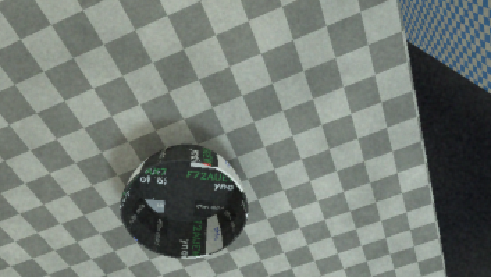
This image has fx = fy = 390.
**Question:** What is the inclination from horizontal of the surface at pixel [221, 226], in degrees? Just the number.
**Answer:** 75

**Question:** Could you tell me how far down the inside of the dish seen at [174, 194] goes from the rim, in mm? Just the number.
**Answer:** 41

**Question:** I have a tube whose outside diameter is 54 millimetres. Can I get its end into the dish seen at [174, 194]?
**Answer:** Yes.

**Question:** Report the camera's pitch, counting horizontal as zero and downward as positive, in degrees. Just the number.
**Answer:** 61

